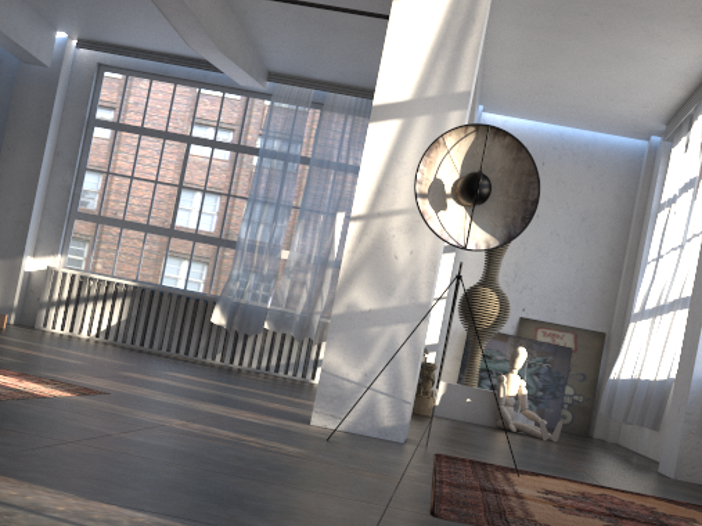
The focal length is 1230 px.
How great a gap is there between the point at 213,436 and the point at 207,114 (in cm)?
1188

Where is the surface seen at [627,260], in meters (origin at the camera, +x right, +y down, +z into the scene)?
(3.59, -0.02, 15.90)

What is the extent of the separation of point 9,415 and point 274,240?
11798 mm

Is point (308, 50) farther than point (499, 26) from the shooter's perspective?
Yes

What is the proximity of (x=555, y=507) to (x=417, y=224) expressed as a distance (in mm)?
2803

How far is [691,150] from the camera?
42.7 feet

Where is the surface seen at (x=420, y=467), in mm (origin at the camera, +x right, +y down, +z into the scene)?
(338, 994, 5920)

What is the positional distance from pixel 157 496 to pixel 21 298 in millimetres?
14063

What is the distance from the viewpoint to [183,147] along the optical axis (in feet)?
55.4

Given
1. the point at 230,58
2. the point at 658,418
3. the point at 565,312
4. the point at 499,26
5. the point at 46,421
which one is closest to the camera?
the point at 46,421

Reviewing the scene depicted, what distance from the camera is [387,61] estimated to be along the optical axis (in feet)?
25.2

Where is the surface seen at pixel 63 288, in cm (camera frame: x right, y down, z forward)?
(-387, 35, 1653)

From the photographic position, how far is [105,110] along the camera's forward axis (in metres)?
17.0

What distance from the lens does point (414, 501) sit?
4.36 m

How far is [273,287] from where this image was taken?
15996 mm

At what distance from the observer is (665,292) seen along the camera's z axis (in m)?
12.6

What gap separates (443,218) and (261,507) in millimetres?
3842

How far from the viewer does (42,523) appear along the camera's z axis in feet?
8.49

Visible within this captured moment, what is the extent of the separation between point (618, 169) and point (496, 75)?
2.91 m

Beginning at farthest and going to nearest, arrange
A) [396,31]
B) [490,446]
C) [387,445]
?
[490,446] → [396,31] → [387,445]

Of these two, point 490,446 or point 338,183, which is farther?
point 338,183

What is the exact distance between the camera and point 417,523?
12.3 feet

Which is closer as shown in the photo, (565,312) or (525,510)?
(525,510)
